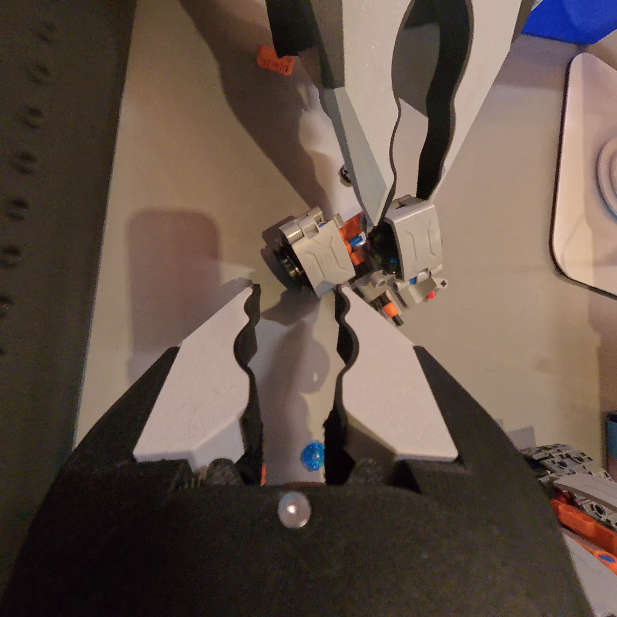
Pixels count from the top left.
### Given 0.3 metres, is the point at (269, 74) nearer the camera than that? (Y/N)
Y

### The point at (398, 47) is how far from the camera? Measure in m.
0.141 metres

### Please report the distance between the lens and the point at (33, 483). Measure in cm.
11.6 centimetres

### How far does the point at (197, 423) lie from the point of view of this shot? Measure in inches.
2.6 inches

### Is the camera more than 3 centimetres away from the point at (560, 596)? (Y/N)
Y

